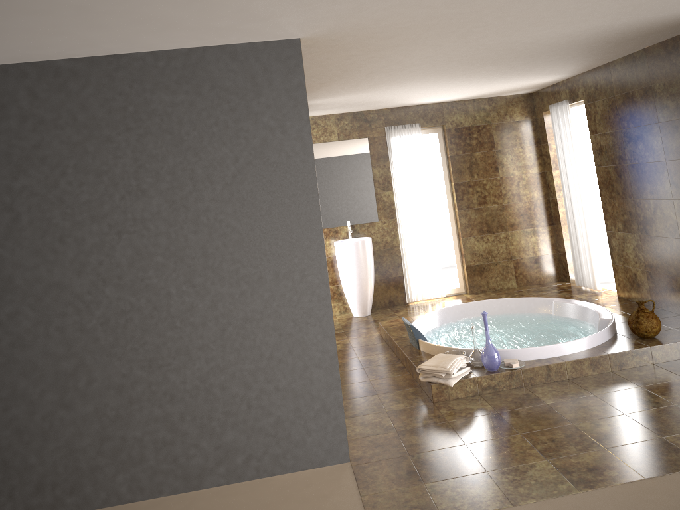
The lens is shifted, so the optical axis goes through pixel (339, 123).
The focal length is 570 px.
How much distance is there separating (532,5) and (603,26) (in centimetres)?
113

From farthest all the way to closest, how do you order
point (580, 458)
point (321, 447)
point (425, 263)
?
point (425, 263) > point (321, 447) > point (580, 458)

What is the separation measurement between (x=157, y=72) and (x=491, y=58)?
2897mm

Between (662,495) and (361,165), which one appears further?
(361,165)

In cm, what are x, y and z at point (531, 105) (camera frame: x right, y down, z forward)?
(258, -24, 773)

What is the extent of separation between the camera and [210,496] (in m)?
3.09

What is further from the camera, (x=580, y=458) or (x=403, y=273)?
(x=403, y=273)

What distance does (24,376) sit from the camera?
10.3 feet

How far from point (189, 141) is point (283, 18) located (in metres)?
0.94

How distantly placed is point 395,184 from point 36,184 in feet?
15.6

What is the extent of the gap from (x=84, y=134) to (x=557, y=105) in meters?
5.59

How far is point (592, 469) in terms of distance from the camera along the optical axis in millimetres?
2891

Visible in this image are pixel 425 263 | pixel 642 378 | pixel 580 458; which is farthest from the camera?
pixel 425 263

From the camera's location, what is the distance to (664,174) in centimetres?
534

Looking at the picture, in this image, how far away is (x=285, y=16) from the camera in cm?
309

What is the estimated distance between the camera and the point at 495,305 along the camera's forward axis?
5924 mm

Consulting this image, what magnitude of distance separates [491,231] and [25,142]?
5767 millimetres

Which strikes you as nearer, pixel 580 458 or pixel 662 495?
pixel 662 495

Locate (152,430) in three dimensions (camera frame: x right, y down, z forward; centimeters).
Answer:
(-104, 171, 318)

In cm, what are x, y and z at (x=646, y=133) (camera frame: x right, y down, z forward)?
(295, 10, 553)

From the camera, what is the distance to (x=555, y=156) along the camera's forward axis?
747 centimetres

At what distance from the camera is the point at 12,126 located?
3.30 meters

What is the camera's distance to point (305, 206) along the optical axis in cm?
343
